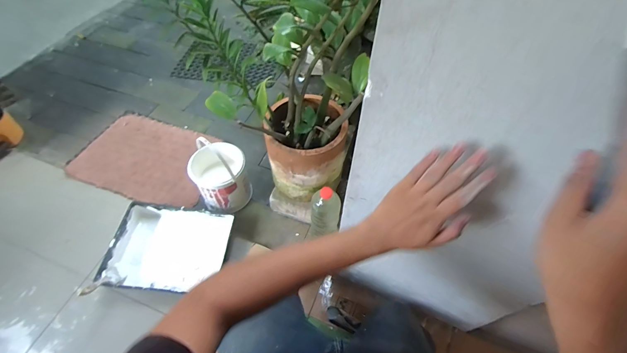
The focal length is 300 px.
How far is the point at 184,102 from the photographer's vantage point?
151.0 cm

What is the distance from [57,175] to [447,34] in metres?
1.514

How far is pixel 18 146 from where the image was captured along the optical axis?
1349 millimetres

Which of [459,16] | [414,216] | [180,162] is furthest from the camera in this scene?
[180,162]

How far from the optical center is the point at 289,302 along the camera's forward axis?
0.702 metres

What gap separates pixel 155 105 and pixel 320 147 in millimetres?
1139

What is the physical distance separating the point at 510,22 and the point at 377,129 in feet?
0.615

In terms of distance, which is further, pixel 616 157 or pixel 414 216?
pixel 414 216

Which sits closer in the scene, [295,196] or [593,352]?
[593,352]

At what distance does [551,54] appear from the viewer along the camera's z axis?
26.3 cm

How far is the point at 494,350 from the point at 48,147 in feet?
6.224

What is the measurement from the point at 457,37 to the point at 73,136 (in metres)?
1.741

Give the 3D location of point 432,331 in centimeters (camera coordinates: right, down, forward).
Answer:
(34.7, 45.4, 88.2)

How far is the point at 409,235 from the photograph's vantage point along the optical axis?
39.1 centimetres

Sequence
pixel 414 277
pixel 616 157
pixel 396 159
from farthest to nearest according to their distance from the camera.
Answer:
pixel 414 277 → pixel 396 159 → pixel 616 157

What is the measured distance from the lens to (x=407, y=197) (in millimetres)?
392

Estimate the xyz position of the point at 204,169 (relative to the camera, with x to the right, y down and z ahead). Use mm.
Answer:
(-402, -27, 1110)

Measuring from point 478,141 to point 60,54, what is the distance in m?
2.270

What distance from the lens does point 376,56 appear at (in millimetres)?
333

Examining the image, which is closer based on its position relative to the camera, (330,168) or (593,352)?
(593,352)

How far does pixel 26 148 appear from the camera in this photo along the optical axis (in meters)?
1.351

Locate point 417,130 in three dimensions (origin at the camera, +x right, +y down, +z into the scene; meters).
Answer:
(0.134, -0.059, 0.391)

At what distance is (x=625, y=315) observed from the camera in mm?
208
